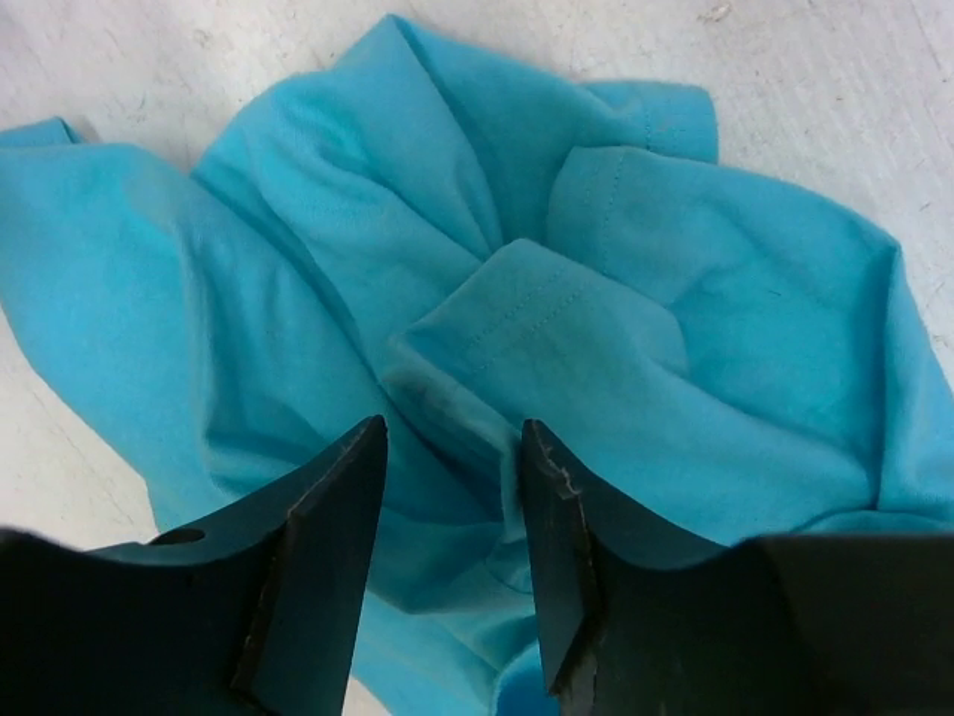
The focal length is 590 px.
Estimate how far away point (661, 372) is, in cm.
14.1
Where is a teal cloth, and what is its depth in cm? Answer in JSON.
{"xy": [441, 237], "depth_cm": 14.7}
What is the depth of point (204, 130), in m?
0.181
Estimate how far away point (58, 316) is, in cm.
16.4
